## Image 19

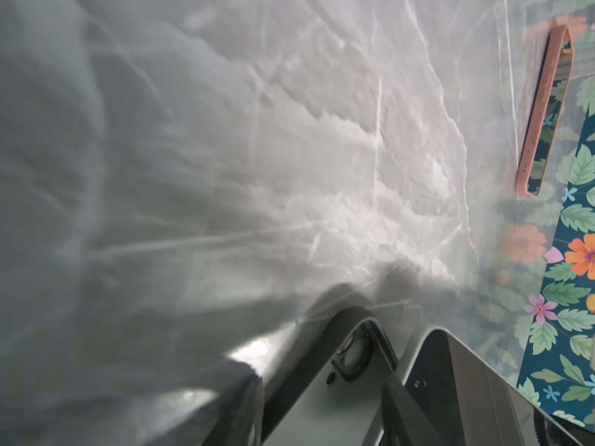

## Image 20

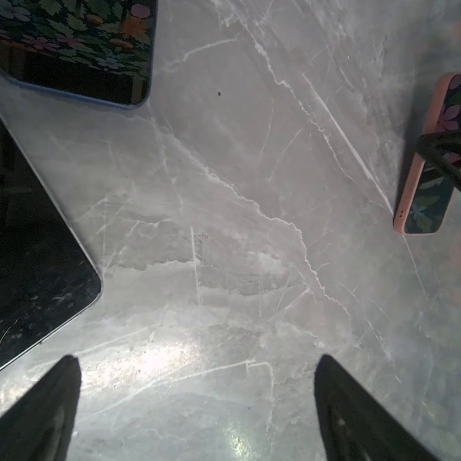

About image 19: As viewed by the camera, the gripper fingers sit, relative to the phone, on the left.
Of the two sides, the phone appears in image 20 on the left.
